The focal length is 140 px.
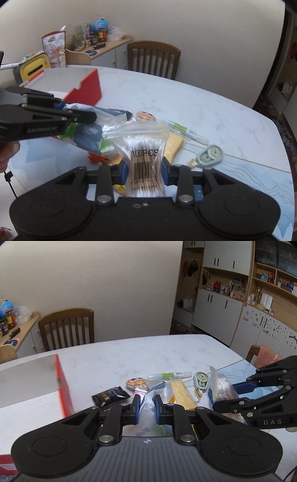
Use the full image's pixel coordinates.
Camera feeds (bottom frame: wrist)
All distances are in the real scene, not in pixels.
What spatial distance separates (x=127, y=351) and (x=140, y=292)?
870mm

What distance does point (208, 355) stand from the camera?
1.792ft

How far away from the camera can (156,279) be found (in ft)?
3.664

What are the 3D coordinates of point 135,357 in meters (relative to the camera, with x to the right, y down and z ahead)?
(-0.040, -0.023, 0.478)

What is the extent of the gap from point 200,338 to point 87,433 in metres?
0.716

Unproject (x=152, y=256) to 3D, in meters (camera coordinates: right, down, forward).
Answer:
(0.048, -0.962, 0.958)

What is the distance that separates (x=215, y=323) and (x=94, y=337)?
2.034 meters

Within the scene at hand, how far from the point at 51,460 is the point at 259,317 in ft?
7.490

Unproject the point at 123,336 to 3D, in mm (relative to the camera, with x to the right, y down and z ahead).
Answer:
(-229, -268, 1304)

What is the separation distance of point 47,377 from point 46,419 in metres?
0.102

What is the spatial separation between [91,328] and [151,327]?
0.635 m

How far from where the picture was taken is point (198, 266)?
2352 millimetres

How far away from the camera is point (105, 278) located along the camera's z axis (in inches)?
36.32

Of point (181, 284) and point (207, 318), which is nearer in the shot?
point (207, 318)

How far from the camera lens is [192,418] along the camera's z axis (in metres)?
0.089

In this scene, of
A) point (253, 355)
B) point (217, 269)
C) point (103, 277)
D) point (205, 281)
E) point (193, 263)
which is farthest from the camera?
point (193, 263)

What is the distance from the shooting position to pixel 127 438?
6.1 cm

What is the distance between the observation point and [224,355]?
568 millimetres

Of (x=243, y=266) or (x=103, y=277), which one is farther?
(x=243, y=266)

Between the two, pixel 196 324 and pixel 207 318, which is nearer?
pixel 207 318

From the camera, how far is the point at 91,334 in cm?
103.3

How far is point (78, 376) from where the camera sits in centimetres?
37.0

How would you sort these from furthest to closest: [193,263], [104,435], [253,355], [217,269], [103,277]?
1. [193,263]
2. [217,269]
3. [103,277]
4. [253,355]
5. [104,435]
